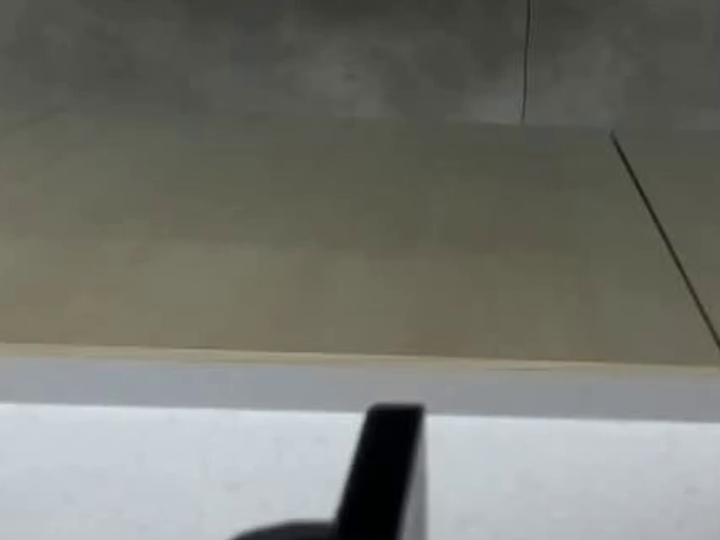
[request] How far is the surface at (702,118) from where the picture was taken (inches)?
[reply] 46.8 in
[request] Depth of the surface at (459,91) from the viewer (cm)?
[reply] 121.2 cm
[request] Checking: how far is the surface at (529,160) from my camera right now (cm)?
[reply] 95.7 cm
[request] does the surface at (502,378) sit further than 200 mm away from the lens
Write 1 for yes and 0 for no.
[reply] 1
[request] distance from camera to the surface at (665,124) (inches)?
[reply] 47.1 in
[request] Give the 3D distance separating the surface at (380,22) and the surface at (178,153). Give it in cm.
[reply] 32.3 cm
